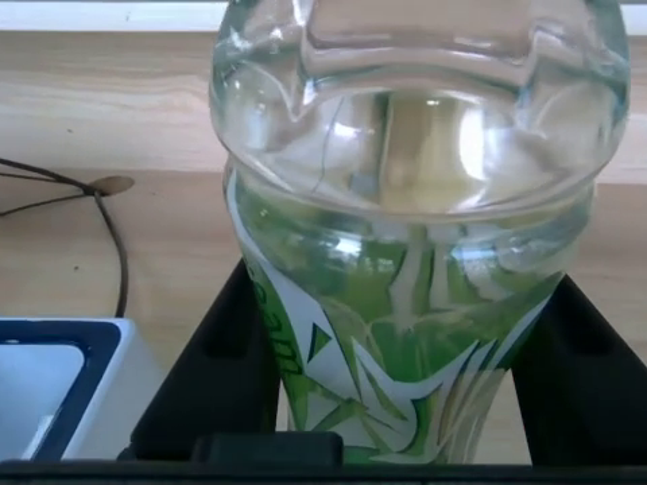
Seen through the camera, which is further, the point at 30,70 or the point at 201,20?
the point at 30,70

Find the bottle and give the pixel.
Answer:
[417, 160]

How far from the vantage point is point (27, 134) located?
19.57 inches

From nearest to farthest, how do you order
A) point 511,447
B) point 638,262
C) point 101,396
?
point 101,396
point 511,447
point 638,262

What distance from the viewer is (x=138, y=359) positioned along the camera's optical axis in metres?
0.200

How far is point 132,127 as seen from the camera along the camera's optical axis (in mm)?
472

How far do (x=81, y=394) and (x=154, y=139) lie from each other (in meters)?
0.353

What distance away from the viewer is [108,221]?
0.410m

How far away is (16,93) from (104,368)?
1.376 ft

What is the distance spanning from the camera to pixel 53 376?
0.602ft

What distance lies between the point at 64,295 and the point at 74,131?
233mm

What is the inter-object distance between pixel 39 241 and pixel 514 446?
1.302ft

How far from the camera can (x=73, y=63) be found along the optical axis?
1.458ft

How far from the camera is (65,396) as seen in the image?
0.575 ft

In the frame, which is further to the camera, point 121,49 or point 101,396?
point 121,49

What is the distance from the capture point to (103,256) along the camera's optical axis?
0.369 m

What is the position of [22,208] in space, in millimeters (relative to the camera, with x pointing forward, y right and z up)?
(441, -287, 33)

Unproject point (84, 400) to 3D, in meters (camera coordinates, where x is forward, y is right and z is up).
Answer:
(0.172, -0.090, -0.060)
